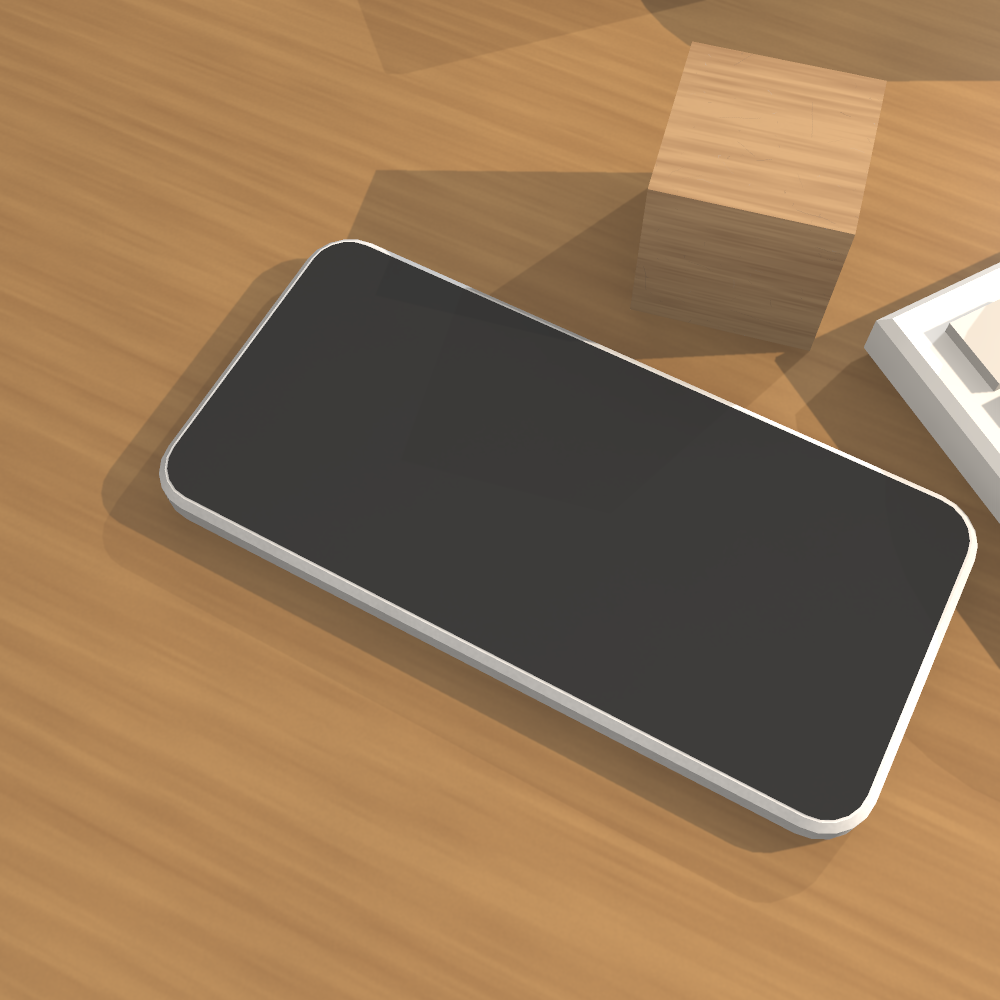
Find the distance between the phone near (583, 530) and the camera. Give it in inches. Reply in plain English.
Somewhere near 9.4 inches.

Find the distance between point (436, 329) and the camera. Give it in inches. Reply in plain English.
Somewhere near 10.2 inches.

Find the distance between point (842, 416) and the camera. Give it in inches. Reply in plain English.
Somewhere near 10.2 inches.

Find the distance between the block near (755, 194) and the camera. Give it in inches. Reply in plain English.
Somewhere near 9.3 inches.

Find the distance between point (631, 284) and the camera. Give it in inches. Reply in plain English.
Somewhere near 10.8 inches.

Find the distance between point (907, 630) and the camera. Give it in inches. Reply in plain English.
Somewhere near 9.1 inches.

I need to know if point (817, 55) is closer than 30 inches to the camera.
yes

